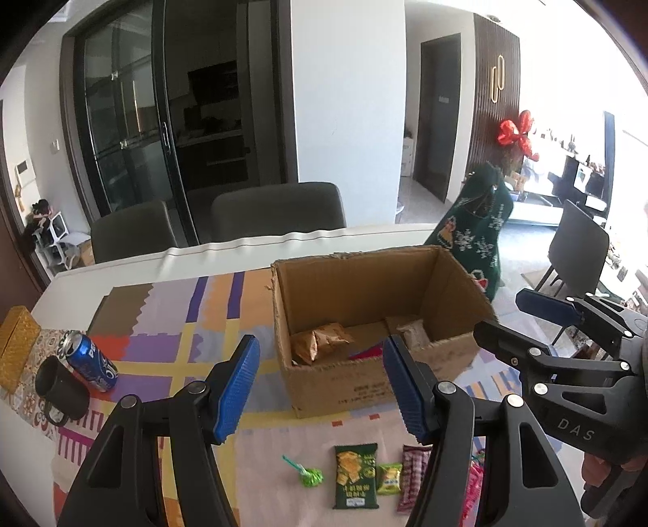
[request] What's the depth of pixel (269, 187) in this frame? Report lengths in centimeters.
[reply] 65.3 cm
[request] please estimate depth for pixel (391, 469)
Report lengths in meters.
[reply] 0.220 m
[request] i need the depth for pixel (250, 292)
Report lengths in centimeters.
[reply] 48.5 cm
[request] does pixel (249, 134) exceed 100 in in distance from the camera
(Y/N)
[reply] N
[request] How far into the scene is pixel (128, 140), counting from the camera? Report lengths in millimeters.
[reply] 1042 mm
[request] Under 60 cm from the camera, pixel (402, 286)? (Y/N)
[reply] Y
